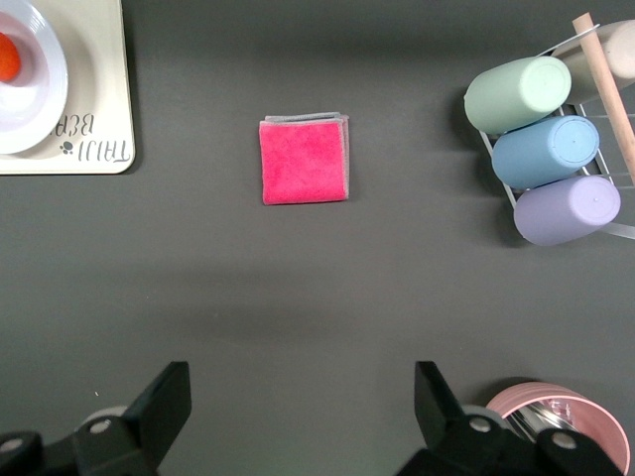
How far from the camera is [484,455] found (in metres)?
0.093

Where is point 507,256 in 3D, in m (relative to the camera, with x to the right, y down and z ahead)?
(0.272, 0.025, 0.557)

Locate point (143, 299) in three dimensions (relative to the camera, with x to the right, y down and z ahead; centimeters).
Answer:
(-28.0, 9.6, 60.4)

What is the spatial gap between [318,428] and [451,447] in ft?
1.921

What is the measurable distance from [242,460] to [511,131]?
643mm

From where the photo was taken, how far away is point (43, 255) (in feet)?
1.977

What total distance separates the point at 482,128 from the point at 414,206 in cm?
13.8

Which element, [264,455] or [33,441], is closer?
[33,441]

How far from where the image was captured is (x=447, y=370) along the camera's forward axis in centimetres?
59.3

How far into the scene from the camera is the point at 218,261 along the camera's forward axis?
1.918 ft

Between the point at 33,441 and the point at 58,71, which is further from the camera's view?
the point at 58,71

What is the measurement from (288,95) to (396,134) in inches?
6.32

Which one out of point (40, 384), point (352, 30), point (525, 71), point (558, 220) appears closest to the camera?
point (525, 71)

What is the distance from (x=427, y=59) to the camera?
1.696 feet

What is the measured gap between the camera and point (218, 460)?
2.113 feet

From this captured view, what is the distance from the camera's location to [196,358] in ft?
2.020

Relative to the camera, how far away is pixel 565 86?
0.372 m
